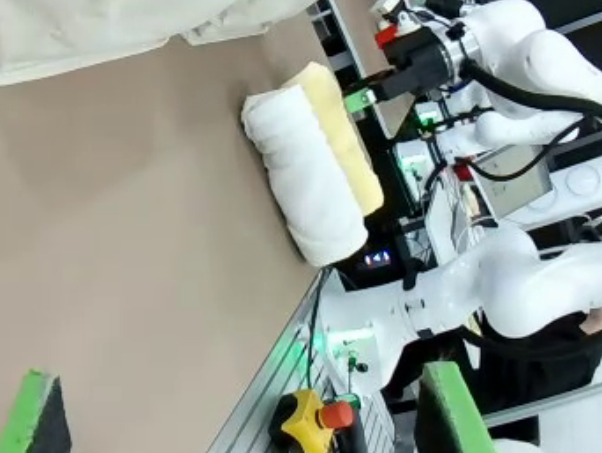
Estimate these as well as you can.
### Distance from camera: which is greater, the surface at 537,83 or the surface at 569,4?
The surface at 569,4.

### Farther one, the surface at 330,300 or the surface at 14,247?
The surface at 330,300.

### In this picture, how far from the camera is the surface at 293,344 (centimeters)?
99 cm.

### Does the surface at 18,355 sit beyond the 20 cm mark from the camera?
Yep.

### What is the depth value of the surface at 271,6 (centimeters)?
69 cm.

### Quick check: how far is the surface at 537,83 from the surface at 18,355 (centimeters)?
70 cm.

